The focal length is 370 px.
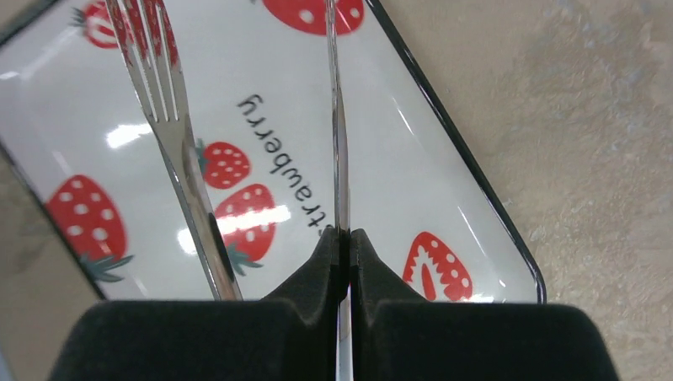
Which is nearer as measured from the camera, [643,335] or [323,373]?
[323,373]

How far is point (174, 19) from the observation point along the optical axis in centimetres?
24.5

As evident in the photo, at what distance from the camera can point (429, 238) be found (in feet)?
0.774

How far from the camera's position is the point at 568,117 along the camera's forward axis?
0.221 metres

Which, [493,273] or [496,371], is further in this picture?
[493,273]

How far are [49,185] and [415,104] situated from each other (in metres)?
0.262

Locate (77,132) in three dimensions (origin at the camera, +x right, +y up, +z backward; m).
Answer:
(-0.184, 0.041, -0.262)

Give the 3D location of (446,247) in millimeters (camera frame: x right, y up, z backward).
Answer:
(72, -37, -235)

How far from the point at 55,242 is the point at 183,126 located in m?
0.224

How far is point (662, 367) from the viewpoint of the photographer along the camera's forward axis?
0.226 m

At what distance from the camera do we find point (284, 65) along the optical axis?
23.9 centimetres

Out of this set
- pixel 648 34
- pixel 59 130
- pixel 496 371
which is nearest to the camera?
pixel 496 371

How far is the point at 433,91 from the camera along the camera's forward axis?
21.5 cm

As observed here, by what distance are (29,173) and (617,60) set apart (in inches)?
15.71

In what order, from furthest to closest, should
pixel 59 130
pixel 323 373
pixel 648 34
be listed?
pixel 59 130, pixel 648 34, pixel 323 373

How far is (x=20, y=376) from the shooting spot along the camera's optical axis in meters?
0.292

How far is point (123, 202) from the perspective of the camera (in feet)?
0.864

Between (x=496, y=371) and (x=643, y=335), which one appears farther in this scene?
(x=643, y=335)

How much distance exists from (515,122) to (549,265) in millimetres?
96

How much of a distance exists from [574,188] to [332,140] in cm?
15.8

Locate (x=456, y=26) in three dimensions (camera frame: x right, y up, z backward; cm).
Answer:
(7.5, 10.2, -22.5)

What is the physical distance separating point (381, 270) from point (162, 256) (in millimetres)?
216

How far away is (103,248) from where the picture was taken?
266 mm
